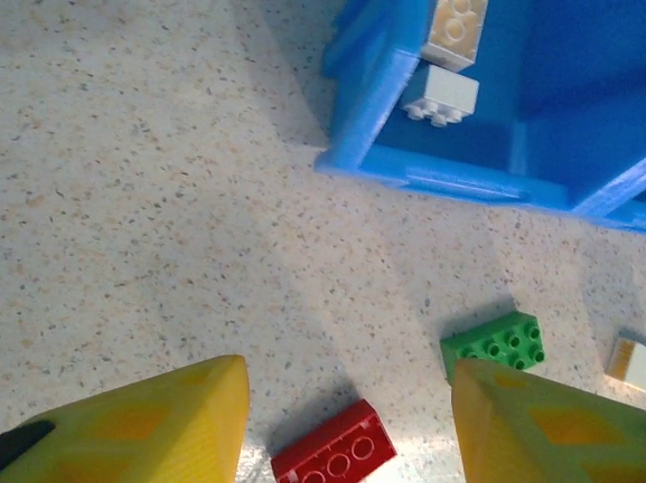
Q: If the robot clears objects from right to left in the image, which does it pick first, the green brick at pixel 495,344 or the red brick at pixel 333,448?
A: The green brick.
Q: Suppose the image were accidentally flipped horizontally. Would the green brick at pixel 495,344 then show up to the left or right of the red brick at pixel 333,448?
A: Left.
Q: With pixel x growing to the right, is the white brick at pixel 439,95's x-coordinate smaller or larger than the gripper's in the camera image?
A: Larger.
Q: If air were blown at the cream brick at pixel 461,8 from the outside inward toward the photo's middle, which way would the cream brick at pixel 461,8 be pushed, right or left?
A: Left.
Q: Viewed in portrait after an anticlockwise quarter-turn, does the cream brick at pixel 461,8 lie toward the top or bottom?
A: Top.
